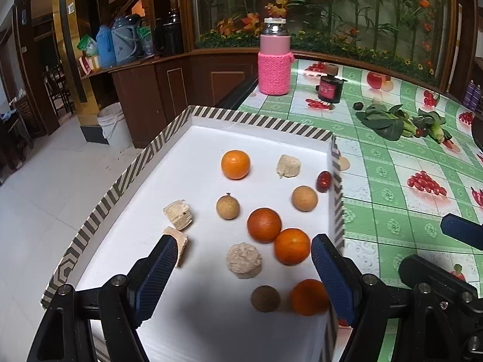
Width across the beige chunk seen at (288, 166), please. Answer in centimeters.
3 centimetres
Which is further into the scene, the white tray or the beige chunk seen at (288, 166)?
The beige chunk
